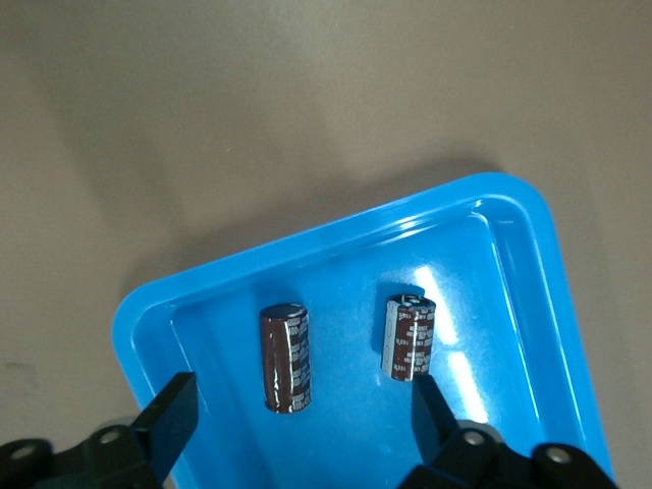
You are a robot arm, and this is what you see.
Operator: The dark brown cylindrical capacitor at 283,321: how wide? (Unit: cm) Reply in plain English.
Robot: Best guess: 2.8 cm.
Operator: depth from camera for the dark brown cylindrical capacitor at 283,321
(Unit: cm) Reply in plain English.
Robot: It's about 22.6 cm away.
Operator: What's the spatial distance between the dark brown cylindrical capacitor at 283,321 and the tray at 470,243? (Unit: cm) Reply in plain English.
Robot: It comes to 12.3 cm.
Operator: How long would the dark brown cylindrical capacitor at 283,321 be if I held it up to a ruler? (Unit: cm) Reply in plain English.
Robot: close to 6.6 cm
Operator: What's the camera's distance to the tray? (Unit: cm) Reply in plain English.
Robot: Roughly 24.5 cm from the viewpoint.
